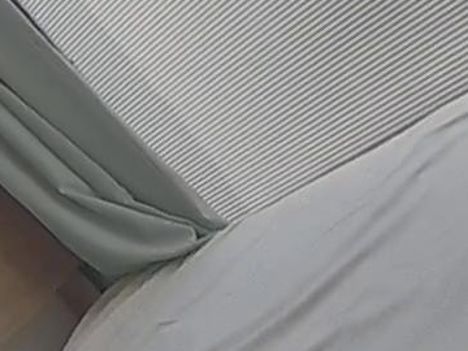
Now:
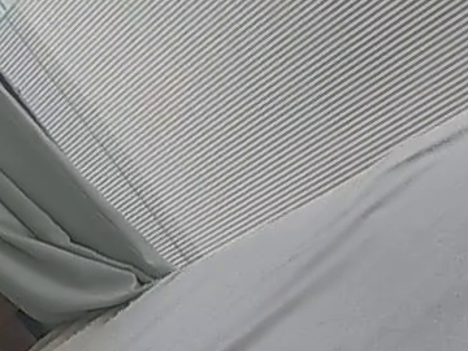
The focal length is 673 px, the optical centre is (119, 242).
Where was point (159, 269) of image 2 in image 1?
[215, 222]
